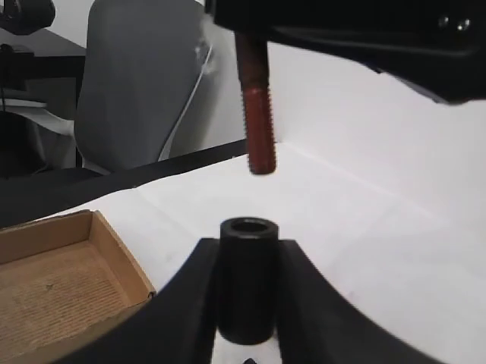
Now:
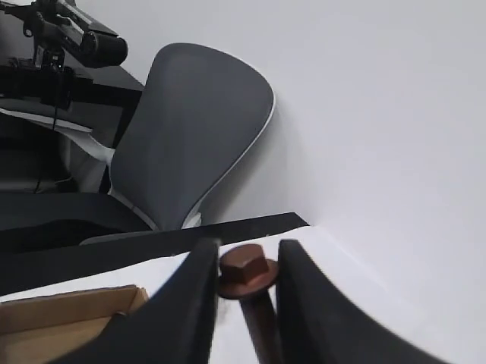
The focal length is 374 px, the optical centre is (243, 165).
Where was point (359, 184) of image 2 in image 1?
[314, 87]
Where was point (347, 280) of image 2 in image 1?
[317, 180]
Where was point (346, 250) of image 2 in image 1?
[315, 156]
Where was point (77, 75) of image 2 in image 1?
[16, 51]
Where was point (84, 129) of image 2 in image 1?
[37, 104]
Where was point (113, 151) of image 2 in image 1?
[73, 121]
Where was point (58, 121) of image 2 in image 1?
[7, 101]
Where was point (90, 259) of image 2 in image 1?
[46, 203]
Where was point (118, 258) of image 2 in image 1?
[76, 198]
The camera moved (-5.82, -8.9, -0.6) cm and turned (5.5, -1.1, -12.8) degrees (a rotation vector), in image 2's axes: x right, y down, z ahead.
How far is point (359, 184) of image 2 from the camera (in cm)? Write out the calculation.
Same point in image 1: (314, 87)
Lens distortion: small
With the camera's turn undone = (314, 87) rotated by (-5.5, 1.1, 12.8) degrees = (332, 141)
Shift in y = 141 - 184 = -43 px
Pixels from centre = 141 - 165 = -24 px
Depth = (focal length * move down - pixels from centre * move ahead) / shift = (374 * (-8.9) - (-24) * (-0.6)) / (-43) = (-3328.6 - 14.4) / (-43) = -3343 / (-43) = 77.7 cm
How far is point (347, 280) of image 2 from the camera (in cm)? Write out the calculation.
Same point in image 1: (317, 180)
Lens distortion: small
With the camera's turn undone = (317, 180) rotated by (-5.5, 1.1, 12.8) degrees = (316, 233)
Shift in y = 233 - 280 = -47 px
Pixels from centre = 233 - 165 = 68 px
Depth = (focal length * move down - pixels from centre * move ahead) / shift = (374 * (-8.9) - 68 * (-0.6)) / (-47) = (-3328.6 - (-40.8)) / (-47) = -3287.8 / (-47) = 70.0 cm
